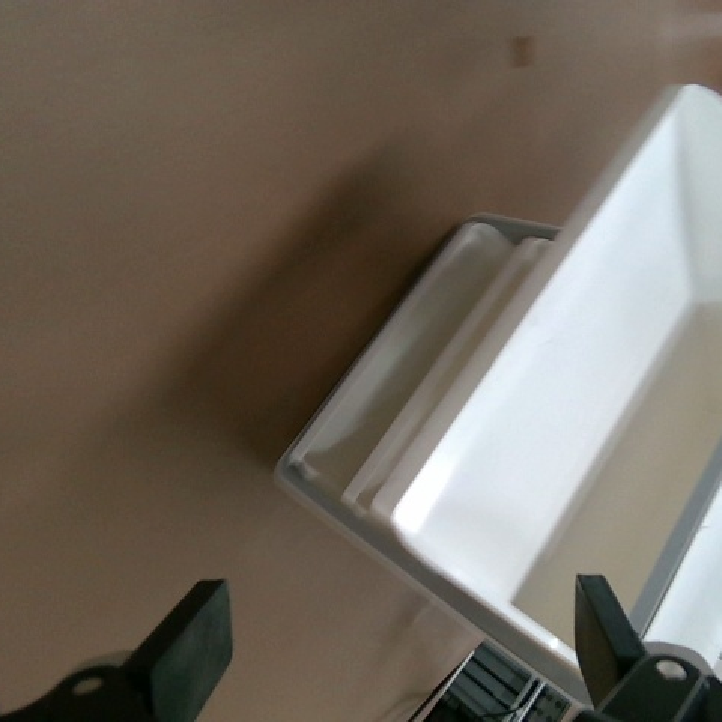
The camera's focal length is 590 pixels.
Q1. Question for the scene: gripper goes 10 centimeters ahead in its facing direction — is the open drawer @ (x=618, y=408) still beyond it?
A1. yep

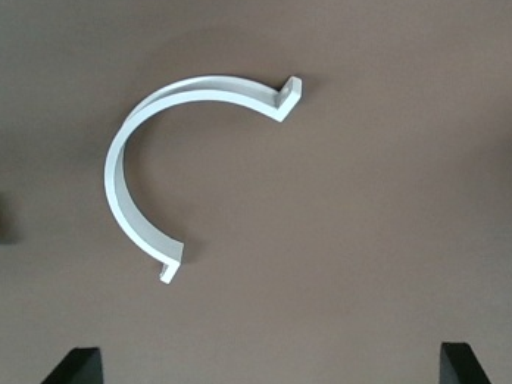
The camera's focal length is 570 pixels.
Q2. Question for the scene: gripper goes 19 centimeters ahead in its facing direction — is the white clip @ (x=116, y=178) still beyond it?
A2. yep

